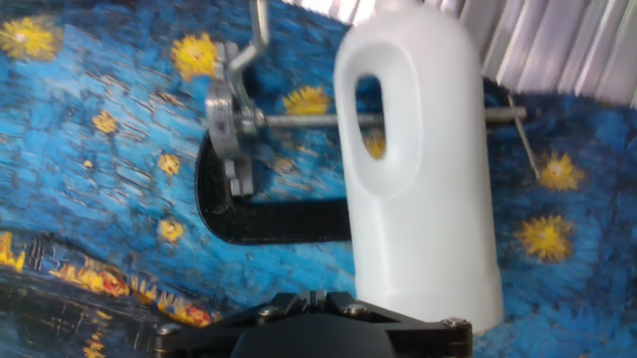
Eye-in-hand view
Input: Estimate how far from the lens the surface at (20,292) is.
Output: 49.1 cm.
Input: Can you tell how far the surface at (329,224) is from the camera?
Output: 46.8 cm.
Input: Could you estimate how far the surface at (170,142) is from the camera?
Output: 47.0 cm.
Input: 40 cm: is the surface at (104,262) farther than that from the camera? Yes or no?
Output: Yes.
